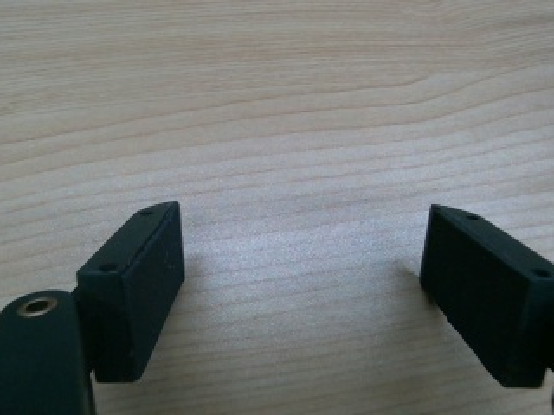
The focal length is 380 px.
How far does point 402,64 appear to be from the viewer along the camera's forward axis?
154mm

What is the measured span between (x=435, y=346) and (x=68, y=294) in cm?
9.1

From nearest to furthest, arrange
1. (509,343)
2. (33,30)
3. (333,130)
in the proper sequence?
(509,343)
(333,130)
(33,30)

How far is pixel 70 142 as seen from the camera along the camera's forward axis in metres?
0.130

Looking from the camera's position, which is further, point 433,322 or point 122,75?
point 122,75

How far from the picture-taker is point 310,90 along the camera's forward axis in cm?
14.6

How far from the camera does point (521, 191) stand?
5.02 inches

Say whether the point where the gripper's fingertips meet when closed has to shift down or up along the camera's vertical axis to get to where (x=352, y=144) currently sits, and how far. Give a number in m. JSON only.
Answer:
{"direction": "up", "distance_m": 0.030}

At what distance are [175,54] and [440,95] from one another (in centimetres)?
10.7

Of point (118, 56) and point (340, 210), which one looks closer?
point (340, 210)

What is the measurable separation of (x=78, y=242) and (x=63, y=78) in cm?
7.3

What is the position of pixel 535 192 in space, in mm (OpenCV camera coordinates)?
(87, -5, 128)

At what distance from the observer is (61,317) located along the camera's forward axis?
0.196 feet

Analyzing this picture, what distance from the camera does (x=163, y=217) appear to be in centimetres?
8.3

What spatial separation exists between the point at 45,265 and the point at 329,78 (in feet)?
0.392

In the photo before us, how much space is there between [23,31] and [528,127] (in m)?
0.208

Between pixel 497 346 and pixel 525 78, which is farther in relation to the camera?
pixel 525 78

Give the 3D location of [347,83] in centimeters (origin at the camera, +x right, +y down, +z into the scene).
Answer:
(2.7, -4.9, 14.8)

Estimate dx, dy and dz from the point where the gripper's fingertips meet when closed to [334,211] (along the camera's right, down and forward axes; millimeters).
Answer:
(12, -6, 8)

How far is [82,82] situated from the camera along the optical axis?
144 mm

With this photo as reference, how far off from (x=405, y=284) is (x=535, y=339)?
0.047 meters

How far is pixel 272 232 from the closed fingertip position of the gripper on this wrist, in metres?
0.009

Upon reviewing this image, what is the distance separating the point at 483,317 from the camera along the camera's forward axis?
0.238 feet

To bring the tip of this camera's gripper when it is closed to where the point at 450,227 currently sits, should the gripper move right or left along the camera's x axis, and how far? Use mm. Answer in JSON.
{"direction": "right", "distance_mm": 31}

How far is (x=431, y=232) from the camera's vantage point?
89 millimetres

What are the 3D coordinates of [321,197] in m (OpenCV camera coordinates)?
(0.014, -0.003, 0.123)

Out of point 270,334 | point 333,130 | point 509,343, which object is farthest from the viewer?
point 333,130
